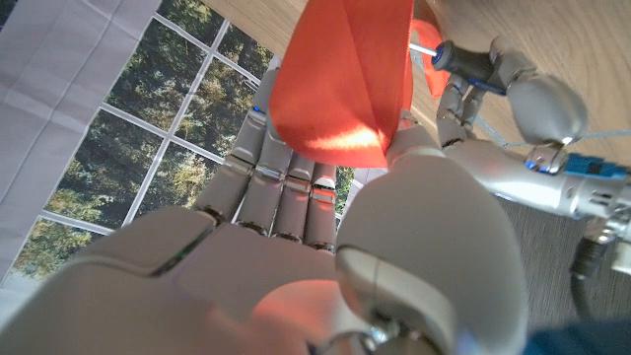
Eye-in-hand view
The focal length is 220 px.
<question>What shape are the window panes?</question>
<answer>They are four-sided, like rectangles seen at an angle.</answer>
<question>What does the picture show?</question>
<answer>A grey robot hand is by a piece of bright orange-red material, with a second robot hand holding a dark-handled tool nearby and a window-pattern backdrop with trees on the left.</answer>
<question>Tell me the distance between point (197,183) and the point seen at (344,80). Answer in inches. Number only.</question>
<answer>18.8</answer>
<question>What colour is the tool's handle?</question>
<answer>Dark grey or black.</answer>
